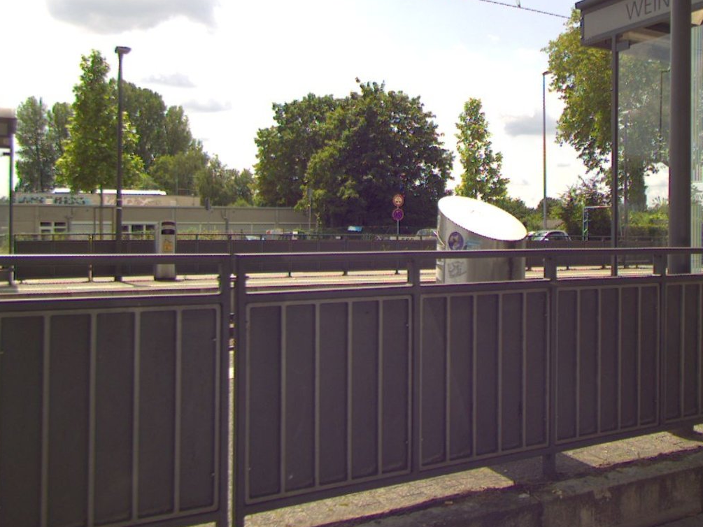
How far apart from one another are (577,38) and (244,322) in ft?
19.9

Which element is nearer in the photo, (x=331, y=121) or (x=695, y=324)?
(x=695, y=324)

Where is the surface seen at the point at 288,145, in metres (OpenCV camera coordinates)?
(-6.78, -12.43, 75.12)

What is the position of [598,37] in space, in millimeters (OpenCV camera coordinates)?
(2017, -1771, 5424)

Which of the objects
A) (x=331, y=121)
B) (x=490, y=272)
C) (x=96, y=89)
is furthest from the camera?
(x=331, y=121)

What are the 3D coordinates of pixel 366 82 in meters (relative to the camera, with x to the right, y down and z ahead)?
(1.53, -16.57, 64.70)

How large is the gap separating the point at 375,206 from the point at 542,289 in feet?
198

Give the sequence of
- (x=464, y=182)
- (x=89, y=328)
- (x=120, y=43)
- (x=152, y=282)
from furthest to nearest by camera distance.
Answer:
(x=464, y=182) → (x=120, y=43) → (x=152, y=282) → (x=89, y=328)

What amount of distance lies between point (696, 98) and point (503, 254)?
269cm

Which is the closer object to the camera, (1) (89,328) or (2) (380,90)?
(1) (89,328)

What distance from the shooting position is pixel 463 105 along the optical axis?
3756 cm

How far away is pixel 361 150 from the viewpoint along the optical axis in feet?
201

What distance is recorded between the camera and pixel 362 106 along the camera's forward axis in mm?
62975

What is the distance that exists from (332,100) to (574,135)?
29474 mm

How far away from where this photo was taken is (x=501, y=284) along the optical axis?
2839mm

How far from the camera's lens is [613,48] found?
16.7 feet

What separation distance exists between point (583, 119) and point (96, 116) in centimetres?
2779

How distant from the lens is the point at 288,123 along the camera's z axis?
7533 centimetres

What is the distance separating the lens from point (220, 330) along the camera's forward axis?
31.6ft

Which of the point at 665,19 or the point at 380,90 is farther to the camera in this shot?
the point at 380,90

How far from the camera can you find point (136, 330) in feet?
29.9

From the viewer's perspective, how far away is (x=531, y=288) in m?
2.94

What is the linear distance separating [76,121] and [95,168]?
204 centimetres
